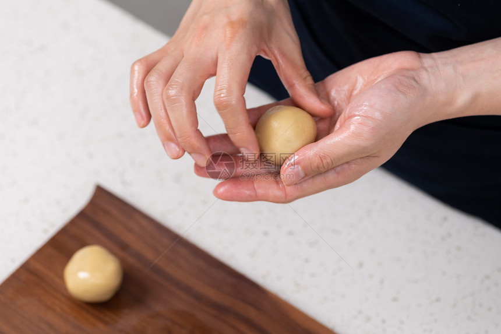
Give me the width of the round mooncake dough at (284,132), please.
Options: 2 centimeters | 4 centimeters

4 centimeters

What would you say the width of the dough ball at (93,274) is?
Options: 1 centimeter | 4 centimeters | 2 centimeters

4 centimeters

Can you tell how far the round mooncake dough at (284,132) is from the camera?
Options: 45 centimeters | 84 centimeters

45 centimeters

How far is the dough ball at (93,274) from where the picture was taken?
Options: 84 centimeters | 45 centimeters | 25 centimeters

45 centimeters

